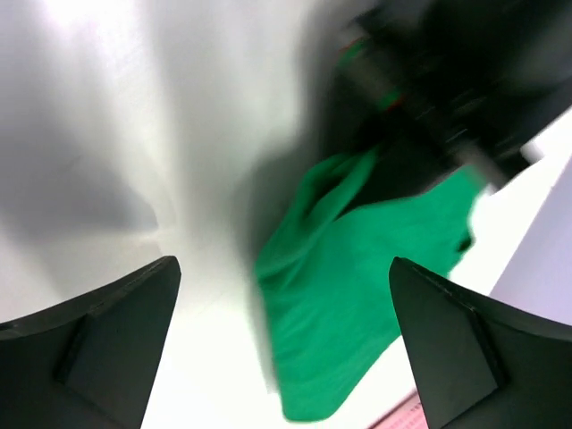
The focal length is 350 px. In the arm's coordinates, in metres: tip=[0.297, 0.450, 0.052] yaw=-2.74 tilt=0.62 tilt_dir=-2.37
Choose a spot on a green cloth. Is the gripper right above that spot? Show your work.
Green cloth: at (323, 267)
Spot straight below the gripper: (236, 211)
Offset right in the picture ~ 0.046 m
Offset up in the picture ~ -0.051 m
Picture right, in the arm's axes = (cos(yaw), sin(yaw)) = (cos(-2.74), sin(-2.74)) = (-0.920, -0.391)
Picture up, in the arm's axes = (-sin(yaw), cos(yaw)) = (0.391, -0.920)
Move = offset right * picture right + offset up * picture up = 0.046 * (-0.920, -0.391) + (-0.051) * (0.391, -0.920) = (-0.062, 0.029) m
Target = tip + move = (0.297, 0.450) + (-0.062, 0.029) = (0.235, 0.479) m
Distance to move = sqrt((-0.062)**2 + 0.029**2) = 0.068 m
Lined up (within 0.02 m)? 0.068 >= 0.02, so no
